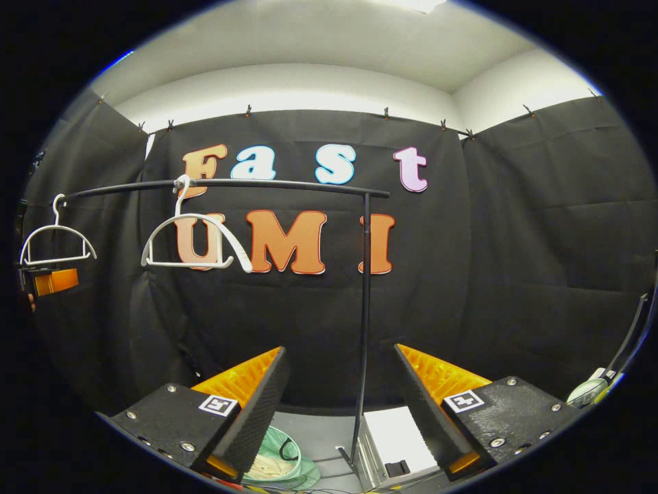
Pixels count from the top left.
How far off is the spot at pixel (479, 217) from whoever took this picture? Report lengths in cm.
roughly 96.7 centimeters
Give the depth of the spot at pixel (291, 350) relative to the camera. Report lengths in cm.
roughly 93.8 centimeters
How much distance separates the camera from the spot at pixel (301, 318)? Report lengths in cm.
roughly 94.6 centimeters
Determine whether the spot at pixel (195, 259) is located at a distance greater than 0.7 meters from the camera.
yep
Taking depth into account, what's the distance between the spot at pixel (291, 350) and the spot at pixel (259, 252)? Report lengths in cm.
roughly 55.5 centimeters
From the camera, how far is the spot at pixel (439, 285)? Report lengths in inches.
roughly 38.8 inches
